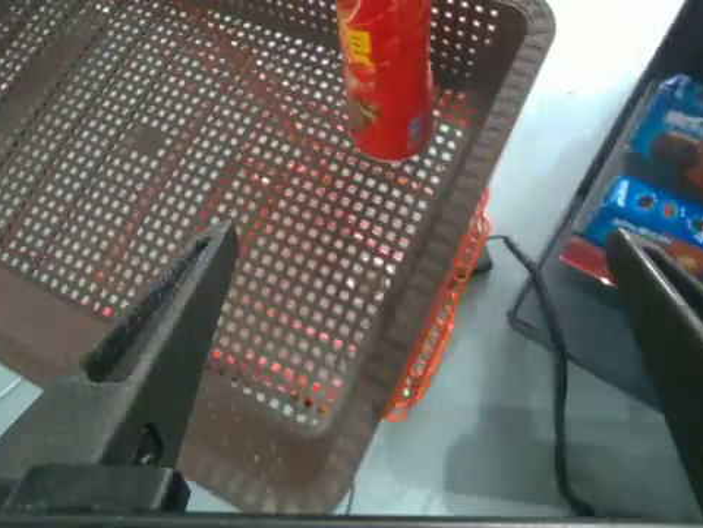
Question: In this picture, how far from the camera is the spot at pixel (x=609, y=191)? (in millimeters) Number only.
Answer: 471

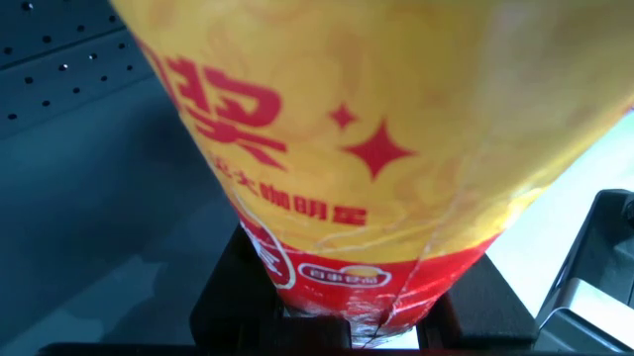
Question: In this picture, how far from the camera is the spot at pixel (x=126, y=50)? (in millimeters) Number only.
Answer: 297

